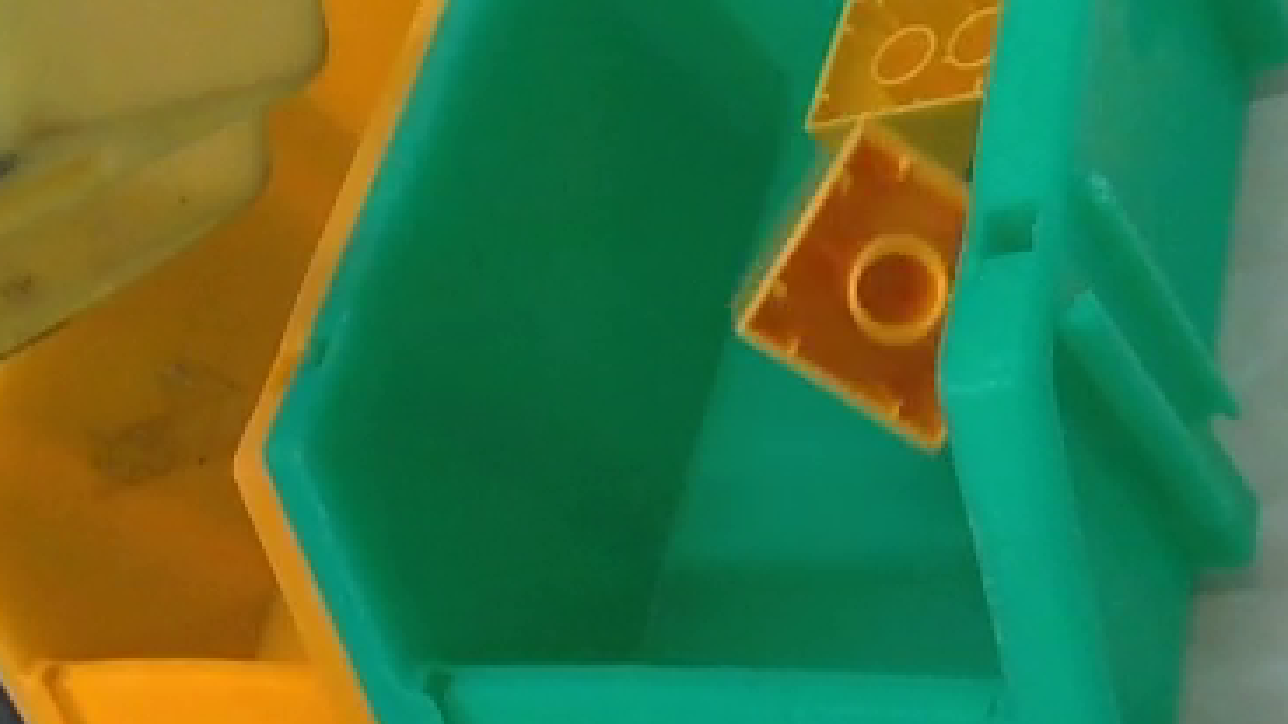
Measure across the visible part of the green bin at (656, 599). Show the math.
Real span ≈ 13.1 cm
Opposite edges: (369, 200), (1220, 308)
Span in the image = √((1220 - 369)² + (308 - 200)²) = 858 px
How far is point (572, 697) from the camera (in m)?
0.193
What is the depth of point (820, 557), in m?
0.240
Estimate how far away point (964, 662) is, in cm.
21.6
